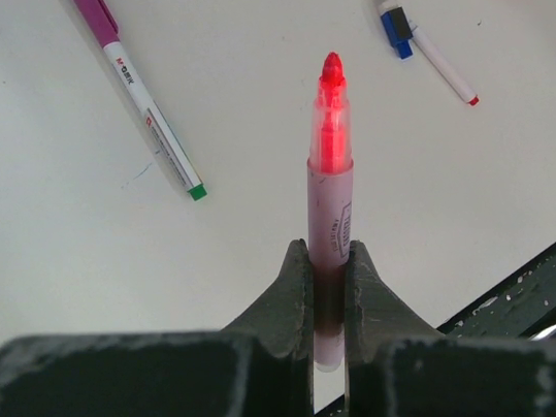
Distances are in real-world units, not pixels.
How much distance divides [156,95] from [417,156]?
0.178 m

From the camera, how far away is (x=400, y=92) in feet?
0.999

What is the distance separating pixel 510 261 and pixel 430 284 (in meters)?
0.073

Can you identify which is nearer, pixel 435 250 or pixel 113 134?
pixel 113 134

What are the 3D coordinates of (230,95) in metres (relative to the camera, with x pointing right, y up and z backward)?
(-0.029, 0.071, -0.281)

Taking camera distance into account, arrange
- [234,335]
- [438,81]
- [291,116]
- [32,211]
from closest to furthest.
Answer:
1. [234,335]
2. [32,211]
3. [291,116]
4. [438,81]

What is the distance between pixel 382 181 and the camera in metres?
0.304

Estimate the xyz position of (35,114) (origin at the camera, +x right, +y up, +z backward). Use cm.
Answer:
(-13.2, 5.2, -26.1)

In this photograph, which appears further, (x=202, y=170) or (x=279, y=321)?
(x=202, y=170)

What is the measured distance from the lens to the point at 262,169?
11.29 inches

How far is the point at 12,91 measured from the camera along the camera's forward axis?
258 mm

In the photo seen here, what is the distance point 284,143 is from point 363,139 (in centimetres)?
5.6

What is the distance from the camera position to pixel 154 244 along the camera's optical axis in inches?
10.85

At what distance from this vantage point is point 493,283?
1.070ft

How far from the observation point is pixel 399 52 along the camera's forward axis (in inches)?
11.76

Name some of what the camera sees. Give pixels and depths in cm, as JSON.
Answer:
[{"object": "magenta cap", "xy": [91, 7], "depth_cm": 25.7}, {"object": "pinkish-red pen", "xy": [328, 175], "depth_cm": 9.8}]

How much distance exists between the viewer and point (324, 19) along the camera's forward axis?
29.1cm

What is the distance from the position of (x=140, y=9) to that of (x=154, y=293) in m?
0.168
